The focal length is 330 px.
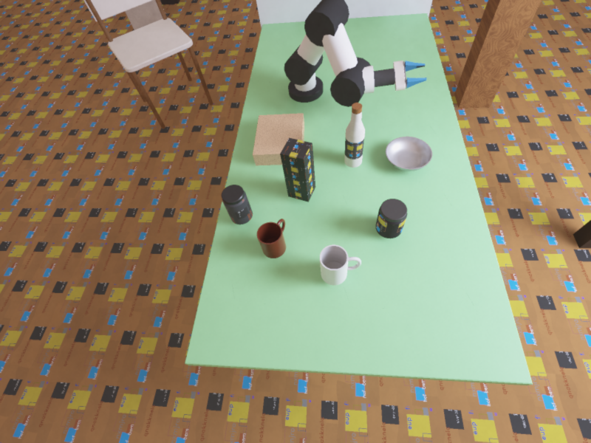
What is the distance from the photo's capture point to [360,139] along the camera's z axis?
103.0 centimetres

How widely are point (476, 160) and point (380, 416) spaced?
56.93 inches

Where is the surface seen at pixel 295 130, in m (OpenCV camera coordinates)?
(-0.001, -0.327, 1.177)

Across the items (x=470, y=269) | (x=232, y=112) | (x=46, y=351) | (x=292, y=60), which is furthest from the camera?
(x=232, y=112)

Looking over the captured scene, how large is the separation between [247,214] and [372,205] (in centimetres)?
39.5

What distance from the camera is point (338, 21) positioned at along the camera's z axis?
41.45 inches

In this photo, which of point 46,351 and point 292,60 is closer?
point 292,60

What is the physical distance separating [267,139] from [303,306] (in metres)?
0.60

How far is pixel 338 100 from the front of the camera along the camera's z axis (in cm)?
112.8

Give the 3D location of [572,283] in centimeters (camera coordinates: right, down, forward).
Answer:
(123.1, 27.8, 146.3)

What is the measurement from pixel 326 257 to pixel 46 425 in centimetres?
142.2

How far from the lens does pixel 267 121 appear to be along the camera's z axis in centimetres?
121.7

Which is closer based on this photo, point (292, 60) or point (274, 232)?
point (274, 232)

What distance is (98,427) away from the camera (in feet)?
4.40

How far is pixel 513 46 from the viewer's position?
1.77 meters

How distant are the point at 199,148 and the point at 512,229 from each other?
186.7 centimetres

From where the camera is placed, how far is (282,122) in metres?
1.21

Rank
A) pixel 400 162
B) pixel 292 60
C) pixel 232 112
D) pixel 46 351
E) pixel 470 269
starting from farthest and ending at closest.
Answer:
1. pixel 232 112
2. pixel 46 351
3. pixel 292 60
4. pixel 400 162
5. pixel 470 269

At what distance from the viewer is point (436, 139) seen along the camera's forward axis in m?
1.16

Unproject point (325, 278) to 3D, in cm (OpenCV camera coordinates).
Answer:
(8.2, 15.6, 89.6)

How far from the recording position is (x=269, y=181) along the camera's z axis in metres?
1.14

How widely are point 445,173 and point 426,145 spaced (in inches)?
4.48

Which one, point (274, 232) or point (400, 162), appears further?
point (400, 162)
